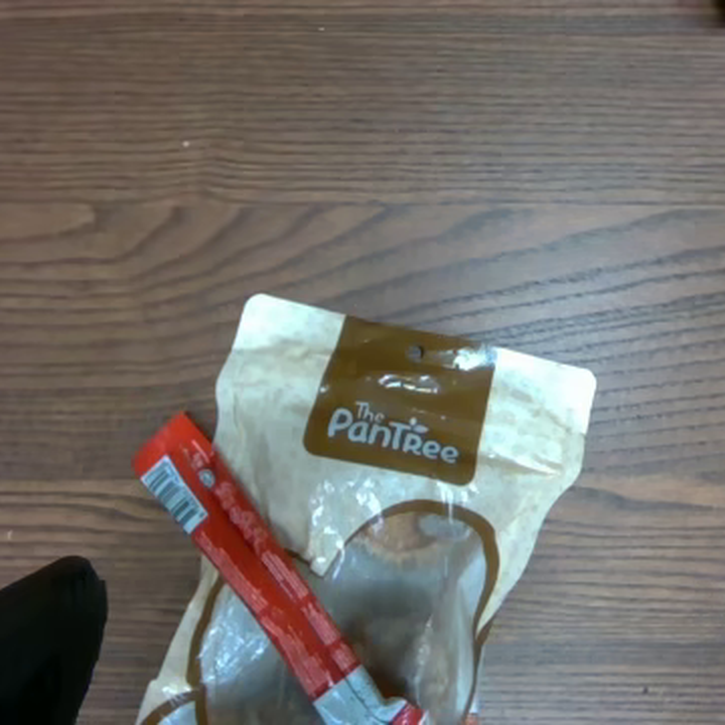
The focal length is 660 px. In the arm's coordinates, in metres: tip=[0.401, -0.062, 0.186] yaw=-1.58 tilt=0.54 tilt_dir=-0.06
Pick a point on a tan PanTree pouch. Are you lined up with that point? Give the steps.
Tan PanTree pouch: at (399, 440)
Where the gripper would land: (424, 486)
Offset right in the picture ≈ -0.010 m
Offset up in the picture ≈ 0.017 m
Picture right, in the arm's axes = (cos(yaw), sin(yaw)) = (cos(-1.58), sin(-1.58)) = (-0.009, -1.000)
Picture up, in the arm's axes = (-sin(yaw), cos(yaw)) = (1.000, -0.009)
Move = offset right × picture right + offset up × picture up = -0.010 × (-0.009, -1.000) + 0.017 × (1.000, -0.009) = (0.017, 0.010) m
Goal = tip + move = (0.401, -0.062) + (0.017, 0.010) = (0.418, -0.052) m
Distance to move = √(0.017² + 0.010²) = 0.01972 m
Lined up (within 0.02 m)? 0.01972 < 0.02, so yes
